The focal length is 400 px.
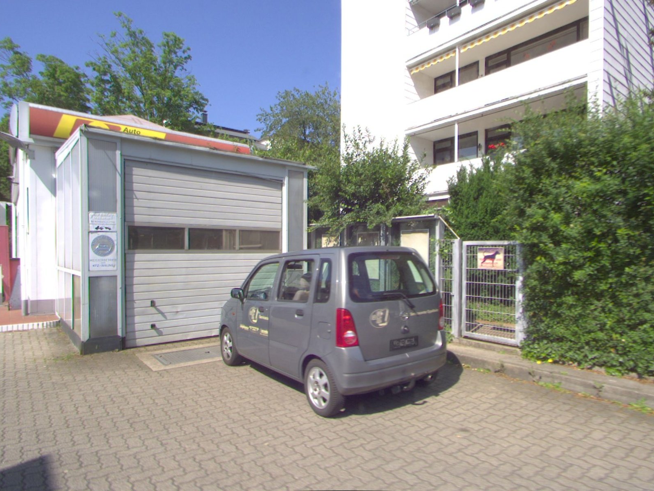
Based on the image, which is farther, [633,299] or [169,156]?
[169,156]

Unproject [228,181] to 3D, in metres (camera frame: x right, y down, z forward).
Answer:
(-1.89, -1.18, 7.80)

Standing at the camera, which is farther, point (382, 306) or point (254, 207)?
point (254, 207)

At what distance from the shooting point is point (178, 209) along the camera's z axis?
285 inches

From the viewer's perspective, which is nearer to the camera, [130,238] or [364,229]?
[130,238]

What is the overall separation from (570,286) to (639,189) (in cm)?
134

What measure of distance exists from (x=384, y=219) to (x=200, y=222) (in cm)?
337

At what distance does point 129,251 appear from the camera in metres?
6.77

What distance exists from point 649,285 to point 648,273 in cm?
14

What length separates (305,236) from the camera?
347 inches

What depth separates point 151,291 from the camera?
22.8 feet

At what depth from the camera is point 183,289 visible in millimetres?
7303

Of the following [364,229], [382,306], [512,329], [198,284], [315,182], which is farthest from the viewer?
[315,182]

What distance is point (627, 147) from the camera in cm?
404

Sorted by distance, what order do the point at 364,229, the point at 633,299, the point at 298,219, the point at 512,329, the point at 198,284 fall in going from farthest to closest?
the point at 298,219 > the point at 364,229 > the point at 198,284 > the point at 512,329 > the point at 633,299

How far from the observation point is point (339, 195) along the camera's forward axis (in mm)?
8047

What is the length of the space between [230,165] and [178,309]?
2.74m

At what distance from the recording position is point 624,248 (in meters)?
4.13

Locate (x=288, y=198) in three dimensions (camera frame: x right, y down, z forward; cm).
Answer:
(-82, -96, 854)

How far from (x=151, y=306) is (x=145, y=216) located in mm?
1468

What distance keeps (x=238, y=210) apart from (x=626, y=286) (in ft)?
20.7

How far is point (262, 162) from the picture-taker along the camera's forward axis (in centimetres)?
819

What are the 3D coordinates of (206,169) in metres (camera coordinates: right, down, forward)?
(-2.22, -1.35, 7.52)
